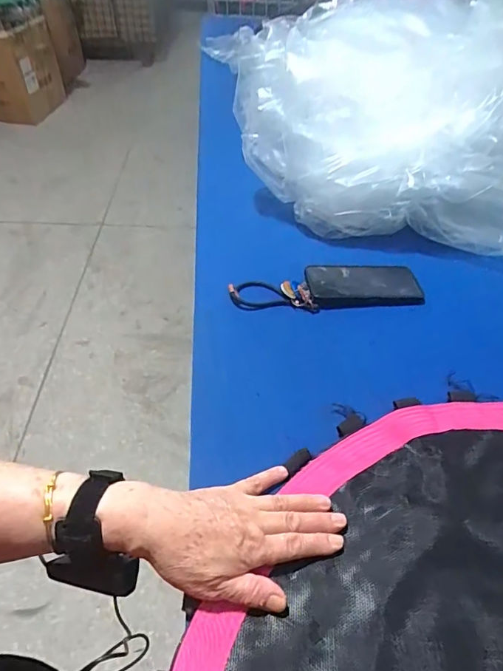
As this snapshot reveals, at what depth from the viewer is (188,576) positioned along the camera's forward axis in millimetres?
340

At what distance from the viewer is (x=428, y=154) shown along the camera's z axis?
68.2 centimetres

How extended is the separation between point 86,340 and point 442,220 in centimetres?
127.7

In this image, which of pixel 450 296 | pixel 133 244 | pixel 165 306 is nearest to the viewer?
pixel 450 296

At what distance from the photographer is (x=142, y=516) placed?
13.73 inches

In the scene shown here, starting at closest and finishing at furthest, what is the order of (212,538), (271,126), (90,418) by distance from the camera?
(212,538) < (271,126) < (90,418)

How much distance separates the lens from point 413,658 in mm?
331

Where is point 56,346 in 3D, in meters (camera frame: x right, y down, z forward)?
(-0.679, 0.051, 1.621)

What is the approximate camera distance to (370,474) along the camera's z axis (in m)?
0.45

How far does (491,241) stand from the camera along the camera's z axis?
71.1 centimetres

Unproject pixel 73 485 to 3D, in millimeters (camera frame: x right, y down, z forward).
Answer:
(-142, 122, 358)

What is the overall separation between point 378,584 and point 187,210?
6.751 feet

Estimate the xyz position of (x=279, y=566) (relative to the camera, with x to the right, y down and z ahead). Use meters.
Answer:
(0.025, 0.208, 0.386)

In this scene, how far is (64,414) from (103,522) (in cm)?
120.7

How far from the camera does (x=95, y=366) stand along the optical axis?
1.53m

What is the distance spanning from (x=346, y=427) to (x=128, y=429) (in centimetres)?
106.9

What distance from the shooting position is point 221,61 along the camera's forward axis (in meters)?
1.34

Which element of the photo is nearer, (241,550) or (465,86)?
(241,550)

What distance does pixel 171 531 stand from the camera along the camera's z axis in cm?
34.7

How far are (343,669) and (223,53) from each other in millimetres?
1455

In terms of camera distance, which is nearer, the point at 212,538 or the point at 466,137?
the point at 212,538

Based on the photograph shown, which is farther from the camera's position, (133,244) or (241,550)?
(133,244)

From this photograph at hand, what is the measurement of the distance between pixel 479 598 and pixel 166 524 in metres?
0.28
